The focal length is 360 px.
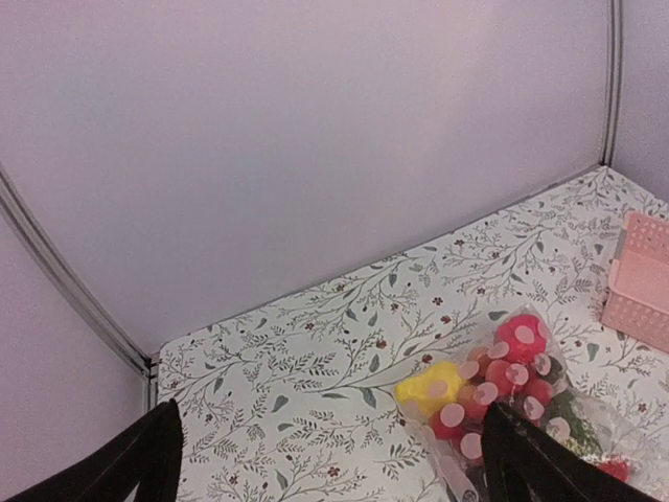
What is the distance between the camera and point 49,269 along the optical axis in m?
0.447

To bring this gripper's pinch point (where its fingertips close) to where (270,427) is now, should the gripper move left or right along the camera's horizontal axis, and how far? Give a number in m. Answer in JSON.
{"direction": "left", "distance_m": 0.086}

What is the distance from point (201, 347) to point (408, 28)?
0.629 meters

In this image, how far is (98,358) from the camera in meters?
0.507

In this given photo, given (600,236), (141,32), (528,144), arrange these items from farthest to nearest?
1. (528,144)
2. (600,236)
3. (141,32)

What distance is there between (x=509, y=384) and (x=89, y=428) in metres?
0.563

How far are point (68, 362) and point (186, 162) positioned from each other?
35.8 centimetres

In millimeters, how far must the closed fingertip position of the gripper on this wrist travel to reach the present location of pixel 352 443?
374

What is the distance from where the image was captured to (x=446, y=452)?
0.335 meters

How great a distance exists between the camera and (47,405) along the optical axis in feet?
1.107

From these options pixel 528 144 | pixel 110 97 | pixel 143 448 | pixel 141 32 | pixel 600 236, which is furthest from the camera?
pixel 528 144

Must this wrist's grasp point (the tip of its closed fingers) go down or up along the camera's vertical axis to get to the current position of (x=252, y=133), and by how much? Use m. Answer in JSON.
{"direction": "up", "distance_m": 0.210}

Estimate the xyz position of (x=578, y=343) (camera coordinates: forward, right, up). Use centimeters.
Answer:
(41.5, 35.6, -13.9)

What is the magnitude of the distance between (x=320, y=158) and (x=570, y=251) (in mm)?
469

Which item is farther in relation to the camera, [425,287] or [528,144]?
[528,144]

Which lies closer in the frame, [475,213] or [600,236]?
[600,236]

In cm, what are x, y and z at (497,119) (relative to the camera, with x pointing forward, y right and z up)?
(57.9, 30.4, 23.2)

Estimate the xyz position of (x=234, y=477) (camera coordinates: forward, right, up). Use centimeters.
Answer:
(40.1, -13.0, -31.2)

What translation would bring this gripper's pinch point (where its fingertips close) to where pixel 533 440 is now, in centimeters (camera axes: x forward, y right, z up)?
(-2.5, 4.9, 0.4)

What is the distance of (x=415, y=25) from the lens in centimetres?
44.9

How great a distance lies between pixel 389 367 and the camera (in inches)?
19.05

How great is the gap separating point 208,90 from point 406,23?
0.973 ft

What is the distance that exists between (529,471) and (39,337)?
56.6 centimetres

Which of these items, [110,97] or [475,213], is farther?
[475,213]

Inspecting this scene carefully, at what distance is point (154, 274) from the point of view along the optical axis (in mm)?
542

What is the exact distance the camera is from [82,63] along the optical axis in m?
0.340

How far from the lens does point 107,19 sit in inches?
12.71
